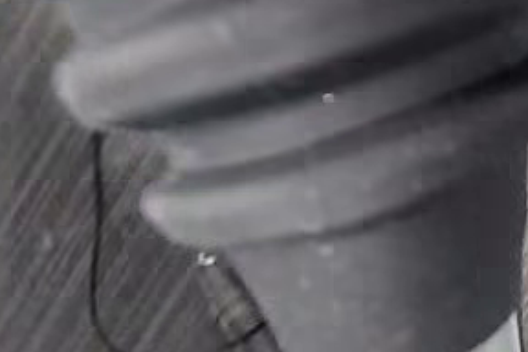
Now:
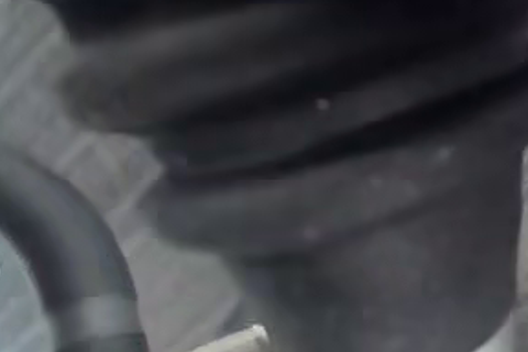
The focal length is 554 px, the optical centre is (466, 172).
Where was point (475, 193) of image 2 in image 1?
on the gripper
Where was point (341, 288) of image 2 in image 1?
on the gripper
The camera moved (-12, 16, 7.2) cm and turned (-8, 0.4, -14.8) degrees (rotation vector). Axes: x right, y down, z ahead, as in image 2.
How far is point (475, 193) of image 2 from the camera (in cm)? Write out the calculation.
Same point in image 1: it moves with the camera, so can't triangulate
Depth ≈ 6.5 cm
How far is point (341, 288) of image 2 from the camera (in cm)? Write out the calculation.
Same point in image 1: it moves with the camera, so can't triangulate
Depth ≈ 6.2 cm
